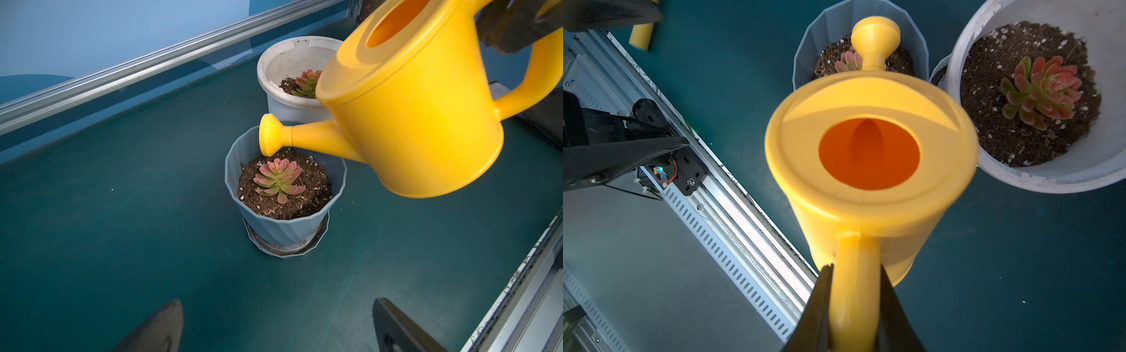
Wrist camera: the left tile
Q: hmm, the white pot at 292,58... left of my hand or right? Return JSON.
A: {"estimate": "right"}
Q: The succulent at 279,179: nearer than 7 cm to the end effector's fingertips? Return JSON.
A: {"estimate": false}
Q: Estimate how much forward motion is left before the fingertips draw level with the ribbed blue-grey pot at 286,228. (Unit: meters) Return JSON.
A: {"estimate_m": 0.10}
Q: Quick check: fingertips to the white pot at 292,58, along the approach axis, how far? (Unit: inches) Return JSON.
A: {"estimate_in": 13}
